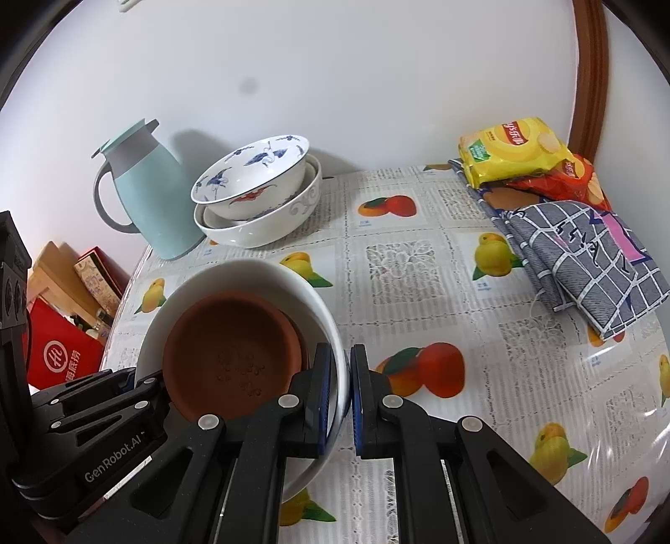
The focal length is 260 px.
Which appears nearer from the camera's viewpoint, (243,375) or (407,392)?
(243,375)

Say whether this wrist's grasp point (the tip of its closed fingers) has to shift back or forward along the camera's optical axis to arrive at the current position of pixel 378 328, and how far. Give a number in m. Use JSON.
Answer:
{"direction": "forward", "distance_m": 0.119}

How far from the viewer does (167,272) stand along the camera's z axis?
0.36m

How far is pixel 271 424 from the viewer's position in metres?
0.07

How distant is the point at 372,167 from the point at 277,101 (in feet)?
0.68

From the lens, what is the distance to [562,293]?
19.9cm

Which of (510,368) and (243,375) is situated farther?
(510,368)

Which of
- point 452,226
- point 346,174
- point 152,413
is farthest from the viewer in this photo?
point 346,174

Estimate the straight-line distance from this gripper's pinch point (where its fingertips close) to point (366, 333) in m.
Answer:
0.12

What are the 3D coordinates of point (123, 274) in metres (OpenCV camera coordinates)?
(-0.676, -0.035, 0.592)

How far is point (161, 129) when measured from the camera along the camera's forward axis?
12.65 inches

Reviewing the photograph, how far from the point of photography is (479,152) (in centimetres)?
30.3

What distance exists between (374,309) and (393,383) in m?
0.08

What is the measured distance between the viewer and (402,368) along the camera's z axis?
21.8 centimetres

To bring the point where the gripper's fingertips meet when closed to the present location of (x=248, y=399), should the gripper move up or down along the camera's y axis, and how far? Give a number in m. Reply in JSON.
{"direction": "down", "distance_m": 0.024}

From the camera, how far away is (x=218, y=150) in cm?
38.1

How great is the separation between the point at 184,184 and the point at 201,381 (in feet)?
1.18

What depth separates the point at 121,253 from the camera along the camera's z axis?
1.748 feet

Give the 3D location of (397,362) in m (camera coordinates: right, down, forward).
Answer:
(0.051, 0.070, 0.222)

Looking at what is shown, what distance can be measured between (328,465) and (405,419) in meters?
0.16

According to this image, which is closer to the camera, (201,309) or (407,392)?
(201,309)

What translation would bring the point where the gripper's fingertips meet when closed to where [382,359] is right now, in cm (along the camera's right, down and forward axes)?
(3.8, 3.1, 9.8)

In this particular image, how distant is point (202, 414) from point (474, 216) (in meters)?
0.37

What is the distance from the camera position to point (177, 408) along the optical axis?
0.09 metres

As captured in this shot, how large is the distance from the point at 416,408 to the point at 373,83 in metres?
0.43

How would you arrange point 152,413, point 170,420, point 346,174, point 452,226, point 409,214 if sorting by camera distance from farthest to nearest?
point 346,174, point 409,214, point 452,226, point 170,420, point 152,413

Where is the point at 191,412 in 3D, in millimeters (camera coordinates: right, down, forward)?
(-71, 60, 97)
